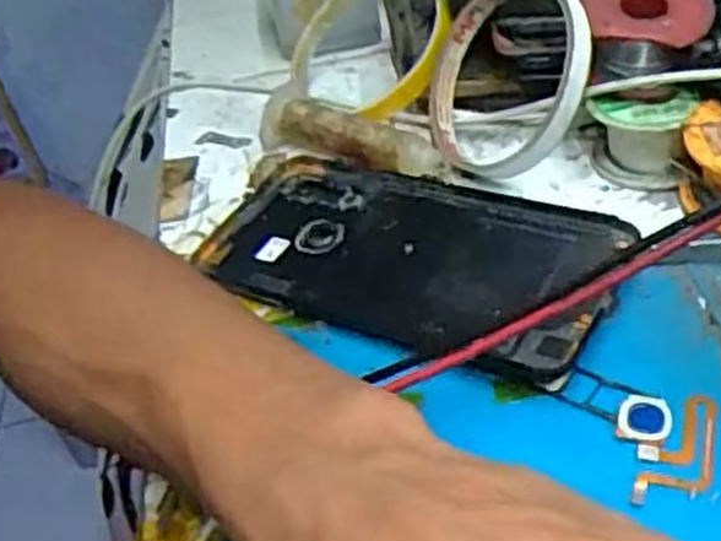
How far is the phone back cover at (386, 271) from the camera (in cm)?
35.1
